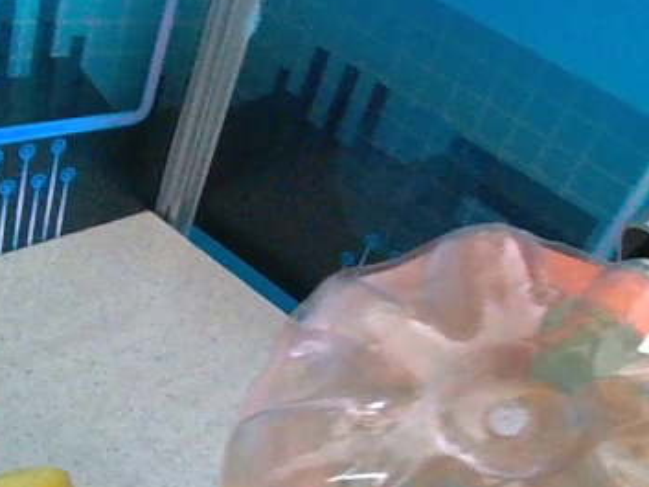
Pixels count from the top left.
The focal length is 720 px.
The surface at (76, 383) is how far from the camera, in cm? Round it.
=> 69
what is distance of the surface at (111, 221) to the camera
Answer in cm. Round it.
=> 92
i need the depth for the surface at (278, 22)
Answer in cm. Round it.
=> 83
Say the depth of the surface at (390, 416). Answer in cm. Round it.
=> 8
